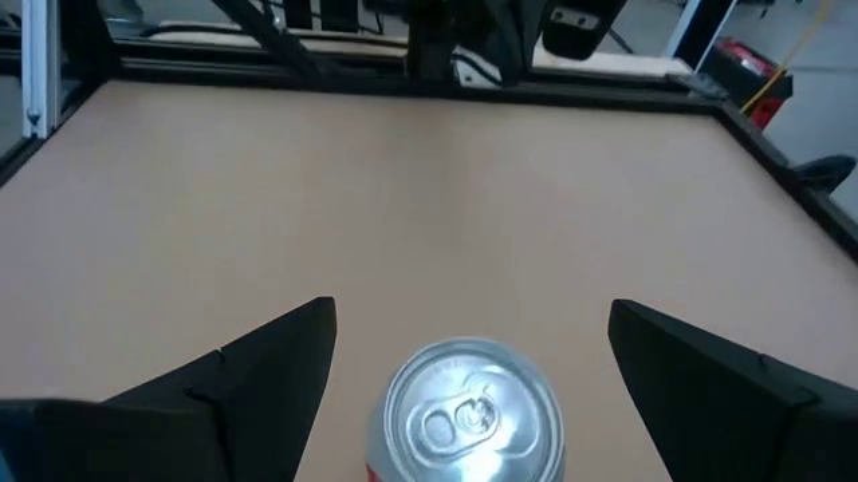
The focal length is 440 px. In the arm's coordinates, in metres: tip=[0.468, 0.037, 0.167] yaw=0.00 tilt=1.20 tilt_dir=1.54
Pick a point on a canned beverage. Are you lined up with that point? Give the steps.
Canned beverage: at (465, 422)
Where the gripper would land if lowered straight down: (461, 385)
Gap right in the picture: about 0.000 m
Gap up in the picture: about -0.011 m
Picture right, in the arm's axes = (cos(yaw), sin(yaw)) = (cos(0.00), sin(0.00)) = (1.000, 0.000)
Picture up, in the arm's axes = (-sin(yaw), cos(yaw)) = (0.000, 1.000)
Move = gap right * picture right + gap up * picture up = 0.000 * (1.000, 0.000) + (-0.011) * (0.000, 1.000) = (0.000, -0.011) m
Goal = tip + move = (0.468, 0.037) + (0.000, -0.011) = (0.468, 0.026) m
Length of the move = sqrt(0.000^2 + (-0.011)^2) = 0.011 m
Lined up (within 0.02 m)? 0.011 < 0.02, so yes
